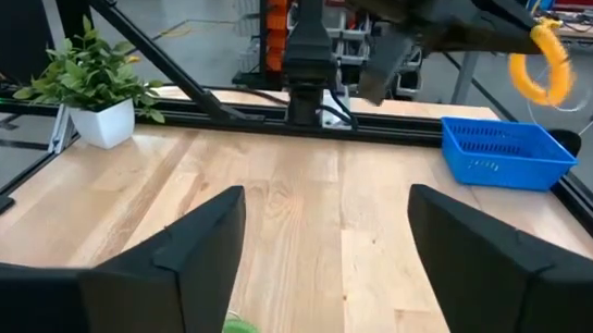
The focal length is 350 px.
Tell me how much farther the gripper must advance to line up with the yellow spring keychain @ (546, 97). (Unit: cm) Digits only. 15.1
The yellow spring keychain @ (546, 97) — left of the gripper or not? No
